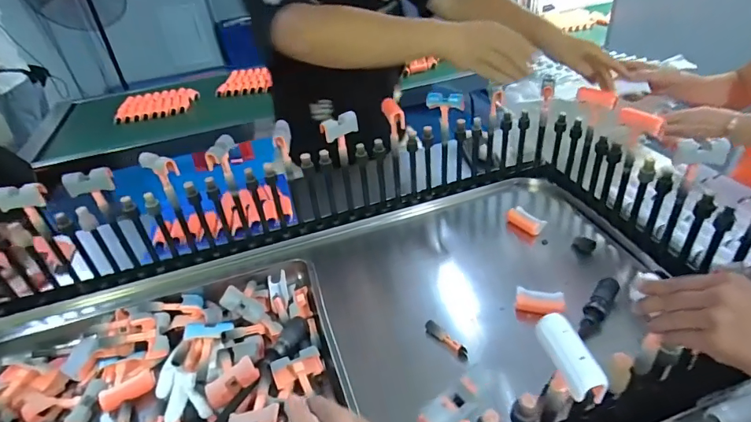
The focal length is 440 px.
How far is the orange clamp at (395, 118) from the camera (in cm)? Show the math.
Edge pixels: (387, 98), (400, 142)
True span ≈ 9.3 cm
Span in the image = √((400 − 387)² + (142 − 98)²) = 46 px
Distance = focal length × true span ÷ span in the image = 440 × 9.3 ÷ 46 = 89.0 cm
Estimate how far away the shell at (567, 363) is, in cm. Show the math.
Edge pixels: (547, 314), (598, 403)
True span ≈ 9.2 cm
Span in the image = √((598 − 547)² + (403 − 314)²) = 103 px
Distance = focal length × true span ÷ span in the image = 440 × 9.2 ÷ 103 = 39.3 cm
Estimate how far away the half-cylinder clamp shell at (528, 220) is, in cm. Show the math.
Edge pixels: (507, 210), (541, 231)
True span ≈ 8.3 cm
Span in the image = √((541 − 507)² + (231 − 210)²) = 40 px
Distance = focal length × true span ÷ span in the image = 440 × 8.3 ÷ 40 = 91.3 cm
